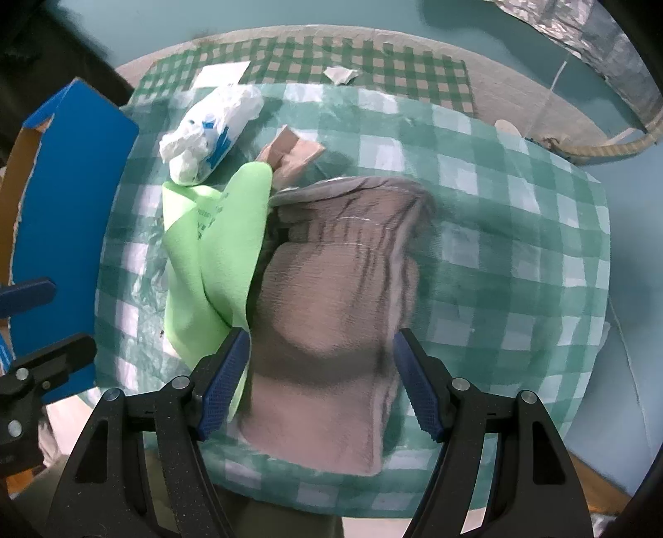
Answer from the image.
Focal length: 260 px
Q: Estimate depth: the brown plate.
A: I can't tell, because I don't see any brown plate.
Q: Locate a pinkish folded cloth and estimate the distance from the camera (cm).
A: column 332, row 331, 11.2 centimeters
